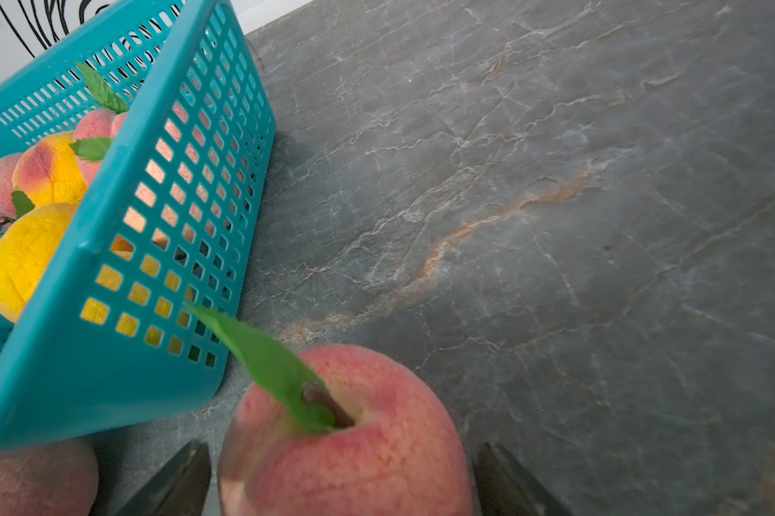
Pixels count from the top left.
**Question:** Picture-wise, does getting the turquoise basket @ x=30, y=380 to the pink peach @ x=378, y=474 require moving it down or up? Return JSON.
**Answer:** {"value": "down"}

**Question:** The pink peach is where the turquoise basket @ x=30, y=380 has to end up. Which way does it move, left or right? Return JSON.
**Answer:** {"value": "right"}

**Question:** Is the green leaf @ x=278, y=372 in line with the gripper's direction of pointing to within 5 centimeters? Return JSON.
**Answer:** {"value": true}

